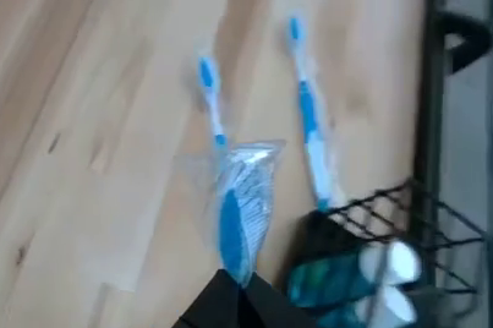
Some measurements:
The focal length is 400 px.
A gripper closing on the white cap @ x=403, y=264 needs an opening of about 2.2 centimetres.
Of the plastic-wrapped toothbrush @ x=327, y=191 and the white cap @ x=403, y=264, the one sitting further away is the plastic-wrapped toothbrush.
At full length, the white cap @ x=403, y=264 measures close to 3.1 centimetres.
